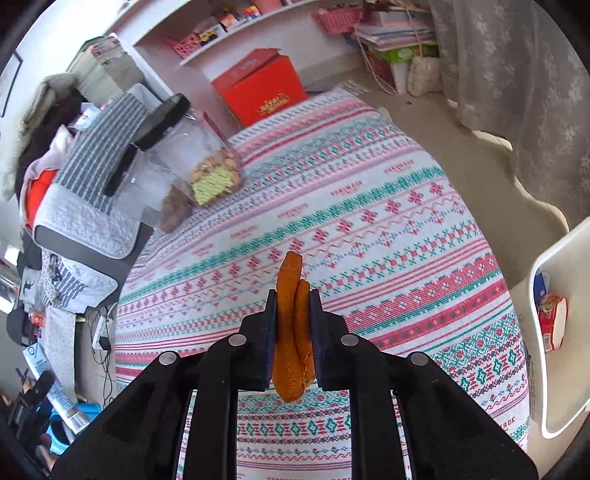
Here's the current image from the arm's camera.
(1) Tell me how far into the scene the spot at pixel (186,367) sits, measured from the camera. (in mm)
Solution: ~66 millimeters
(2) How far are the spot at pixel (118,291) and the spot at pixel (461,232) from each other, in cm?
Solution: ~96.5 centimeters
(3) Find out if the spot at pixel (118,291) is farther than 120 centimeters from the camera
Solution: no
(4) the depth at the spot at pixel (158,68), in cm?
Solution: ~46.8 centimeters
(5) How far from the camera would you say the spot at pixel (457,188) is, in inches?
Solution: ~17.9 inches
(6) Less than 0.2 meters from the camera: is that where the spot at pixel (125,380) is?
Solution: no
